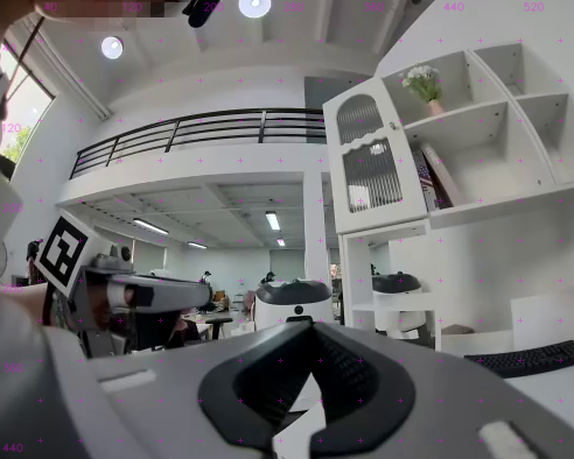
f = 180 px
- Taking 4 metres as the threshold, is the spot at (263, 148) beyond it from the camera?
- No
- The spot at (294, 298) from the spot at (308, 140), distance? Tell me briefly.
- That's roughly 2.28 metres.
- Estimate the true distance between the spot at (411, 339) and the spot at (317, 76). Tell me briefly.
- That's roughly 4.25 metres.
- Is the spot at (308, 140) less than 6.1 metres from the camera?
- Yes
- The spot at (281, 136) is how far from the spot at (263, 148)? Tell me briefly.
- It comes to 0.48 metres.
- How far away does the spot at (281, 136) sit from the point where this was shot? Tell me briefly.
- 2.44 metres or so.
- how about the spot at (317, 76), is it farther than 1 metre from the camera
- Yes
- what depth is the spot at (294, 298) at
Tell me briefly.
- Close to 1.02 metres.
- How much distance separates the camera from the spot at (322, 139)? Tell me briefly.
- I'd say 2.45 metres.
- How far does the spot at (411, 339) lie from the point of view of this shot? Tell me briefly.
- Somewhere near 0.46 metres.
